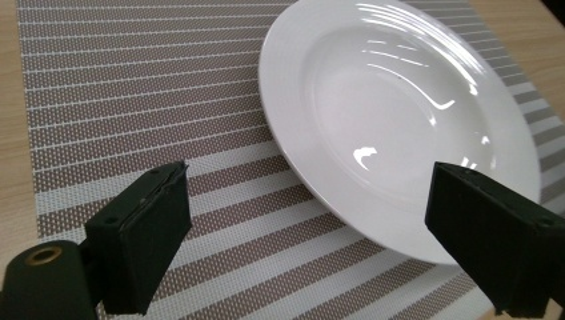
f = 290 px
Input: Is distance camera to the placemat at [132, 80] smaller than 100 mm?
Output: No
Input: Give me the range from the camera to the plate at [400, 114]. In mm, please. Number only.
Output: 231
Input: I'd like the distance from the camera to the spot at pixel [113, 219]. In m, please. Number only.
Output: 0.061
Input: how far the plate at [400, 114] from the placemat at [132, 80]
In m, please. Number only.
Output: 0.196
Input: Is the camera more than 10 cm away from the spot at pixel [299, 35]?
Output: Yes
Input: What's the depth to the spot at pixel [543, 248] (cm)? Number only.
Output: 6.1
